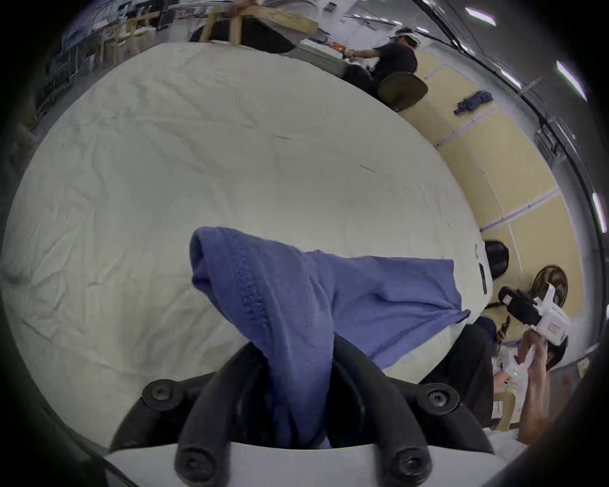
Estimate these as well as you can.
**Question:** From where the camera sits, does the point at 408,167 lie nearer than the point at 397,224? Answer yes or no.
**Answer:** No

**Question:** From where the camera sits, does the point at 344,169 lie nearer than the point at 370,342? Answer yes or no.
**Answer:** No

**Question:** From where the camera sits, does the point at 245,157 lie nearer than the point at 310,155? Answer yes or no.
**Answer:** Yes

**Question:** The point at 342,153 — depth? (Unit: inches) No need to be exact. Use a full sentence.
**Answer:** From the viewpoint of this photo, the point at 342,153 is 13 inches away.

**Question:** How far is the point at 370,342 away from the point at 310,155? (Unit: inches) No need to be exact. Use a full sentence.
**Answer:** Going straight from the point at 370,342 to the point at 310,155 covers 12 inches.

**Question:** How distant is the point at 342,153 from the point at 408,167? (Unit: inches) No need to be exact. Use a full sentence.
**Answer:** The vector from the point at 408,167 to the point at 342,153 has a length of 12 inches.

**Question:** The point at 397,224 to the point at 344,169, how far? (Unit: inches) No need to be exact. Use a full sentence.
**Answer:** The straight-line distance between the point at 397,224 and the point at 344,169 is 6 inches.

